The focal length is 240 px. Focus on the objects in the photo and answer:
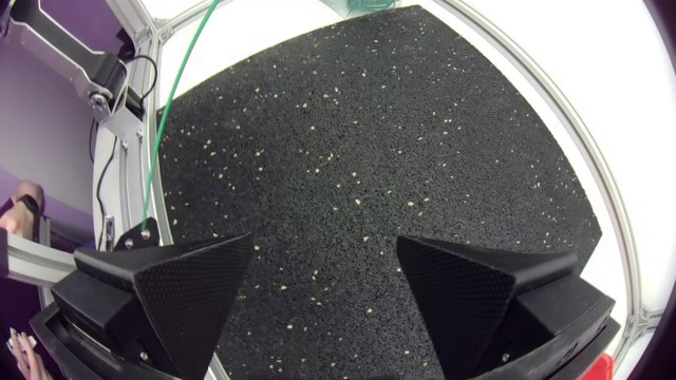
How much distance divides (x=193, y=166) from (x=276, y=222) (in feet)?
0.495

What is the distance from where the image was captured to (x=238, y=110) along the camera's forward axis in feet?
1.070

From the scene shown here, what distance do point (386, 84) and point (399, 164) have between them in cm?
12.6

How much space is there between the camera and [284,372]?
0.644 feet

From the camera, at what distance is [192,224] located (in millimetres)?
269

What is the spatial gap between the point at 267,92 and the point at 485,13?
520 millimetres

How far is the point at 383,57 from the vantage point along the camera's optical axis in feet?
1.122

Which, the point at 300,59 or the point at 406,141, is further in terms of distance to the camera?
the point at 300,59

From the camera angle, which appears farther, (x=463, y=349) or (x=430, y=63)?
(x=430, y=63)

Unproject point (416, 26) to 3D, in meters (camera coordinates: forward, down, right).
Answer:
(0.373, -0.291, 0.170)

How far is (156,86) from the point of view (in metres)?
0.384

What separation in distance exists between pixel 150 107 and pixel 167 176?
0.522 feet

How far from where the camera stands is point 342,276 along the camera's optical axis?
0.234 metres

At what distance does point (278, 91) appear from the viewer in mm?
331

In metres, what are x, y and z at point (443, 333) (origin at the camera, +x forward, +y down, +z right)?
(0.070, 0.059, 0.044)

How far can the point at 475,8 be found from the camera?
0.374m

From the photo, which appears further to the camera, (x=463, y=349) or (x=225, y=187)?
(x=225, y=187)
